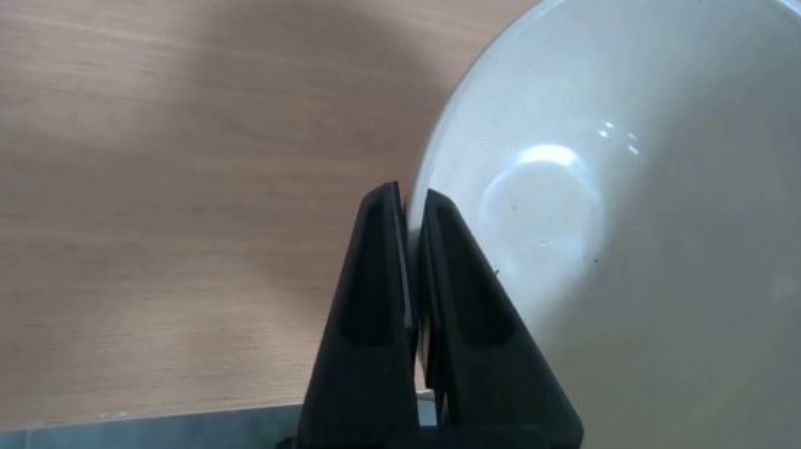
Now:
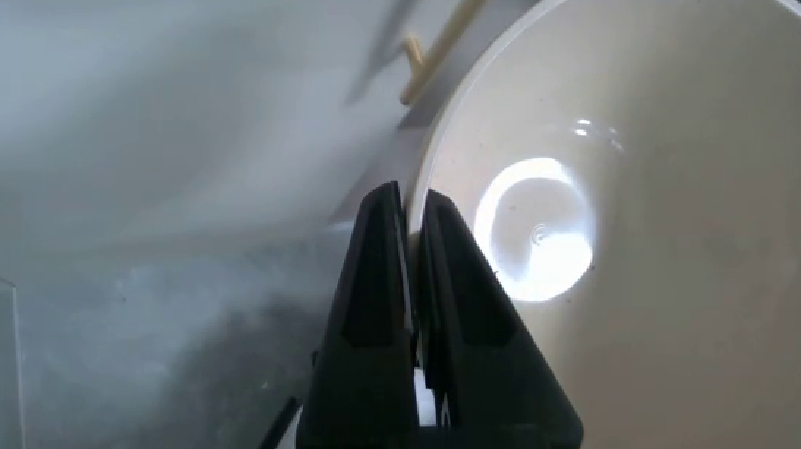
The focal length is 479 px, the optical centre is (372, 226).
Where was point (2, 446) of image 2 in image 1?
out of view
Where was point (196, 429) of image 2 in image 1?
out of view
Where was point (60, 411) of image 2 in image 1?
out of view
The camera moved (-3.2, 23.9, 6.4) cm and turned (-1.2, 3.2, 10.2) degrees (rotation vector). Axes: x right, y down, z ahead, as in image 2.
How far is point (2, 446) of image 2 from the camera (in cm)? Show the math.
In image 1: out of view, so can't triangulate
Depth ≈ 57.7 cm
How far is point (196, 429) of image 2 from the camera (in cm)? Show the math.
In image 1: out of view, so can't triangulate
Depth ≈ 70.5 cm
